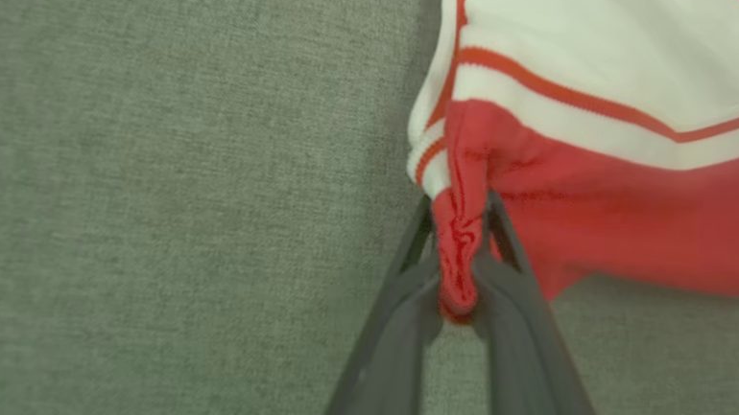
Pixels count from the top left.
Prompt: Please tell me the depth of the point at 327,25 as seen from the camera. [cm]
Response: 15.1 cm

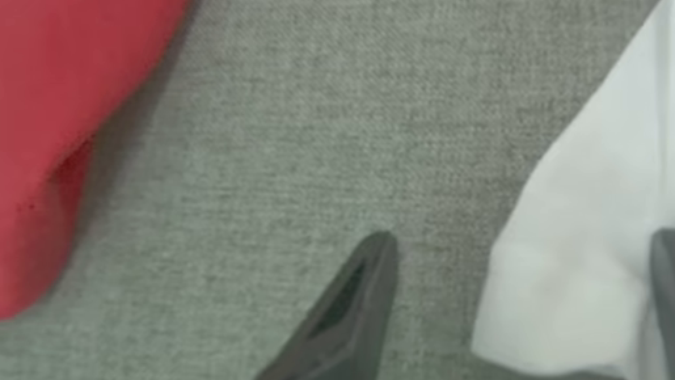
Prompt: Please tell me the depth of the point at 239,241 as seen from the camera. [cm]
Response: 12.5 cm

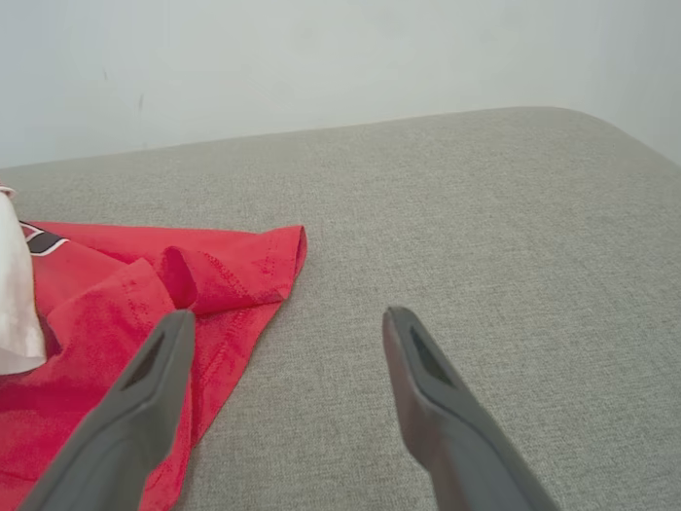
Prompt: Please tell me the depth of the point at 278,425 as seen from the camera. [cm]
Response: 19.2 cm

